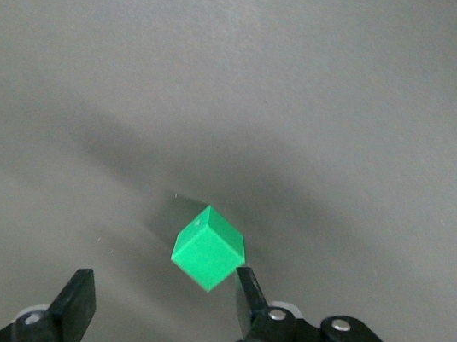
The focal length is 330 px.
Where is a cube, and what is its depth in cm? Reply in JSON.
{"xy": [207, 247], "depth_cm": 21.4}
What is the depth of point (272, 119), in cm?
21.9
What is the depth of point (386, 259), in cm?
23.4
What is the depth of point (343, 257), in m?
0.24
